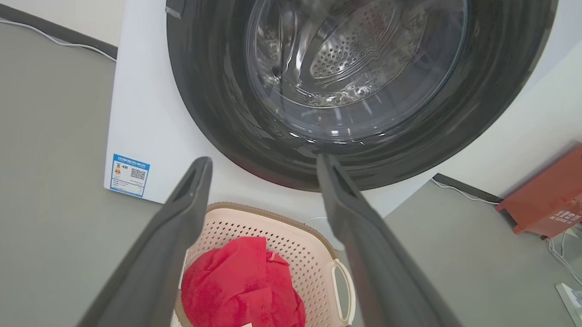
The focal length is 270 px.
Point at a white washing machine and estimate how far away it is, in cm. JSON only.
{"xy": [311, 23], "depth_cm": 42.3}
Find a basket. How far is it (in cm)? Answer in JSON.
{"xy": [234, 220], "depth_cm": 53.1}
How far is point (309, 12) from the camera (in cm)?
41.0
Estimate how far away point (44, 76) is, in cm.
73.4
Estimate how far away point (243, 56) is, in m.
0.41
